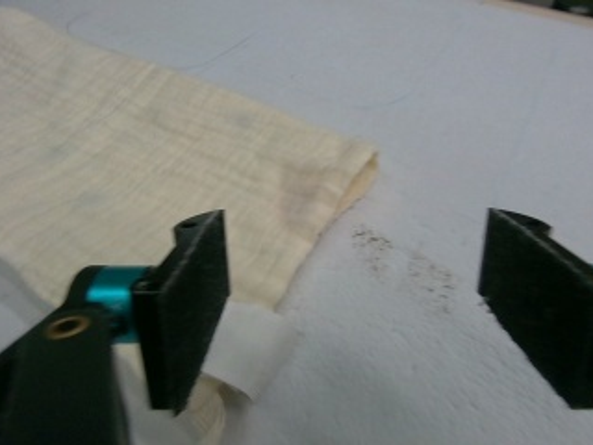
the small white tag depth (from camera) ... 5.5in
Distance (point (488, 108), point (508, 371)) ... 6.5in
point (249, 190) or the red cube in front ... not in this picture
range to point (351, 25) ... 12.6in
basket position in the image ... not in this picture
